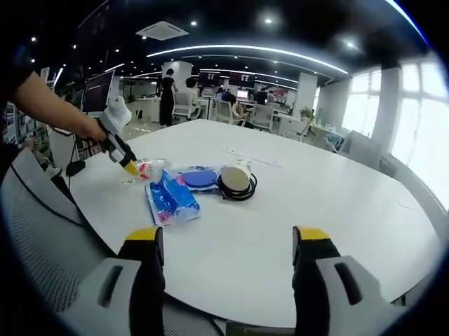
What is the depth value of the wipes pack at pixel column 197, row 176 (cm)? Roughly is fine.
Somewhere near 42 centimetres.
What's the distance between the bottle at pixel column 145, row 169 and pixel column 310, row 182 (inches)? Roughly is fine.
Roughly 22 inches.
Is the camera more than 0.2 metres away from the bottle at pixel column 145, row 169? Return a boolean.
True
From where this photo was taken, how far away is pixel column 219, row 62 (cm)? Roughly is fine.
About 506 centimetres from the camera.
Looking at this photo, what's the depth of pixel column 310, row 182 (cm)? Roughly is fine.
The camera is 50 centimetres from pixel column 310, row 182.
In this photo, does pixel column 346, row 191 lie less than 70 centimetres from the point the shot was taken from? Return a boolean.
True
